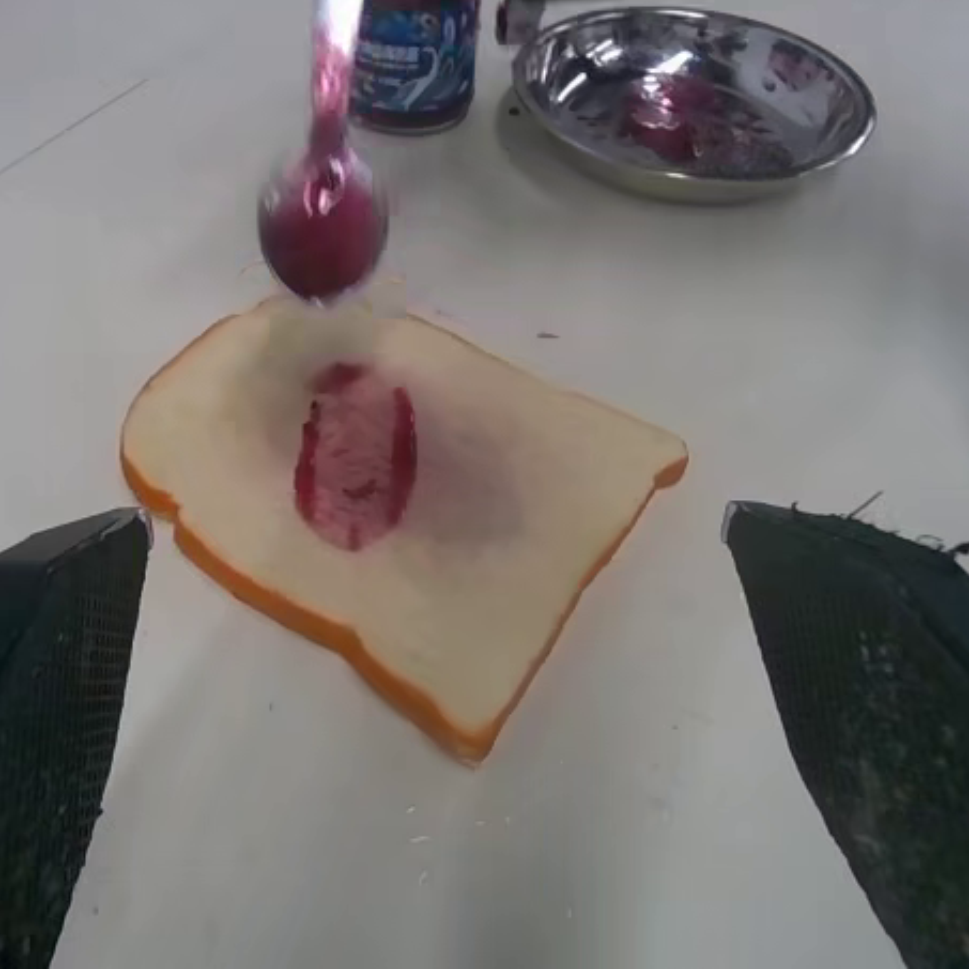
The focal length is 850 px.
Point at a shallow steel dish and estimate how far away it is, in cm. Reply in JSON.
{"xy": [694, 97], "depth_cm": 36.7}
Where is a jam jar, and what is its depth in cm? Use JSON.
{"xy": [416, 28], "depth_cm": 31.5}
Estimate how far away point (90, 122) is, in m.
0.356
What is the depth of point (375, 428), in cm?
23.2
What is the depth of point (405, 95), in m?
0.335
